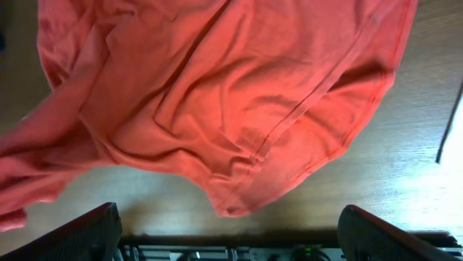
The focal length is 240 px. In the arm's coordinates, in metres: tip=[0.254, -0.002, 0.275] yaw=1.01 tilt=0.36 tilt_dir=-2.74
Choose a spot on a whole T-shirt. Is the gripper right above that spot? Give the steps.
Whole T-shirt: at (221, 93)
Going straight down, the gripper lands at: (283, 114)
Gap right in the image ≈ -0.096 m
Gap up in the image ≈ 0.029 m
Image right, in the arm's axes = (cos(yaw), sin(yaw)) = (cos(1.01), sin(1.01)) = (0.532, 0.847)
Image up, in the arm's axes = (-sin(yaw), cos(yaw)) = (-0.847, 0.532)
Move = gap right * image right + gap up * image up = -0.096 * (0.532, 0.847) + 0.029 * (-0.847, 0.532) = (-0.076, -0.066) m
Goal = tip + move = (0.254, -0.002) + (-0.076, -0.066) = (0.178, -0.068) m
Length of the move = sqrt((-0.076)^2 + (-0.066)^2) = 0.101 m
Lined up (within 0.02 m)? 0.101 >= 0.02, so no
